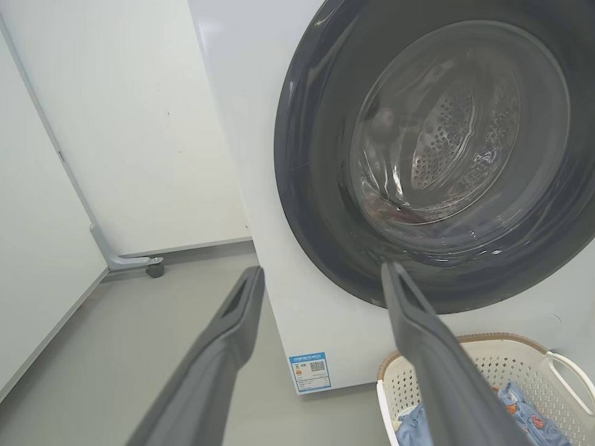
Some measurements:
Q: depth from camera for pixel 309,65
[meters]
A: 0.325m
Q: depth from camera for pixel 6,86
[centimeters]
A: 82.6cm
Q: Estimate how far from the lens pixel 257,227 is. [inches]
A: 17.3in
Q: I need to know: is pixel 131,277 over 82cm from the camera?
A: yes
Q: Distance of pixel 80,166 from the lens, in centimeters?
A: 101.1cm
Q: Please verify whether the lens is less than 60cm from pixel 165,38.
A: no
